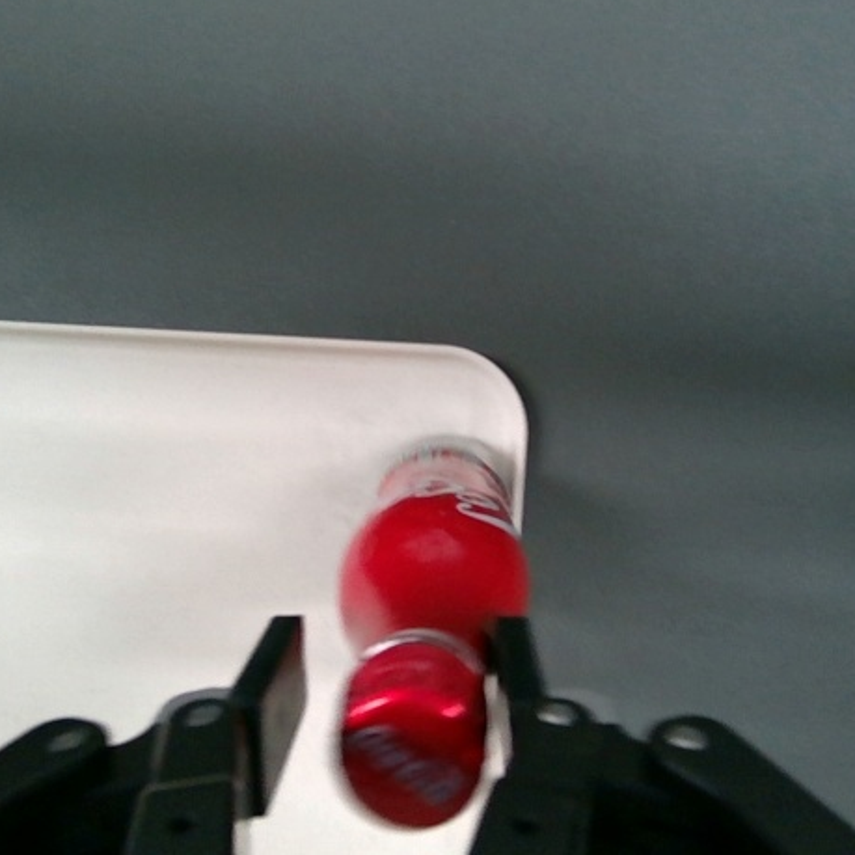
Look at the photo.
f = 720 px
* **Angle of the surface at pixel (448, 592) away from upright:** 37°
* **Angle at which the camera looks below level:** 86°
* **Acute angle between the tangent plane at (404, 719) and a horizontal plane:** 4°
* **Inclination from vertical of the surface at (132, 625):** 90°
